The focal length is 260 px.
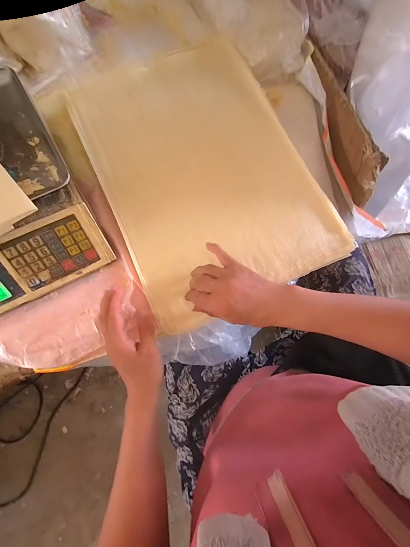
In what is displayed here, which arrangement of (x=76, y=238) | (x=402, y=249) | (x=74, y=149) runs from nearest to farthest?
(x=76, y=238) → (x=74, y=149) → (x=402, y=249)

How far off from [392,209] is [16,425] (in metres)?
1.324

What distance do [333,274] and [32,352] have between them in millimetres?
549

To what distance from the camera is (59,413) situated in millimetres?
825

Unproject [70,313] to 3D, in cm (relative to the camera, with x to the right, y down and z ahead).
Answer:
(-20.7, 6.2, 39.4)

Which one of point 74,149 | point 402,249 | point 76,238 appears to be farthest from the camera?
point 402,249

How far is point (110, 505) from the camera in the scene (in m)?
0.277

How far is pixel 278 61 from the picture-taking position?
0.488 meters

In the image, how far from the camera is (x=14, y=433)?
79.0 centimetres

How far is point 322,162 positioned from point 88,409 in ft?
3.145

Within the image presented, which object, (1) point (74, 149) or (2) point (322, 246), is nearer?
(2) point (322, 246)

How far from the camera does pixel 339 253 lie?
40.0 centimetres

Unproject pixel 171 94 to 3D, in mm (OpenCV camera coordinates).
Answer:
(-62, -328, 468)

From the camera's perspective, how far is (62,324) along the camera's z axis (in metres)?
0.389

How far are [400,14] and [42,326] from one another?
0.648 metres

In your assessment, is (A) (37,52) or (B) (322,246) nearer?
(B) (322,246)

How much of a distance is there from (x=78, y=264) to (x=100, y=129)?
0.252m

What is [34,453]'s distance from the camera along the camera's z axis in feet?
2.560

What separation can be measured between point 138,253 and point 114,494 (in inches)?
11.88

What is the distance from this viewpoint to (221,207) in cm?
42.1

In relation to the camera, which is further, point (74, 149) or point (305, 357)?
point (74, 149)

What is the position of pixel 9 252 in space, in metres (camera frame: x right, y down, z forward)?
(-0.270, -0.029, 0.352)

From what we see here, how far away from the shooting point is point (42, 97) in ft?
1.616
